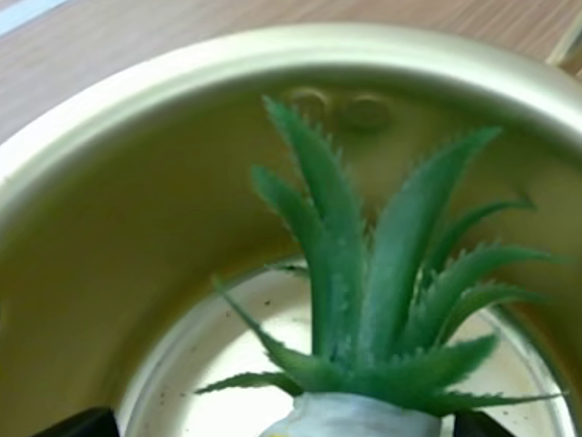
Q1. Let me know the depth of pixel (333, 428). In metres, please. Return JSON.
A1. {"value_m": 0.094}

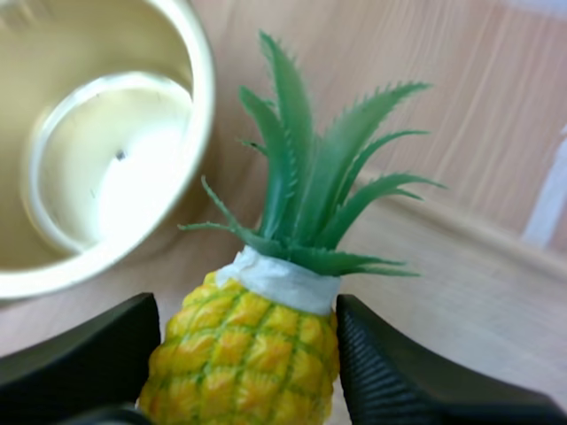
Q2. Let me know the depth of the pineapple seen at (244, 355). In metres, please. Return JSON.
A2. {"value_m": 0.085}

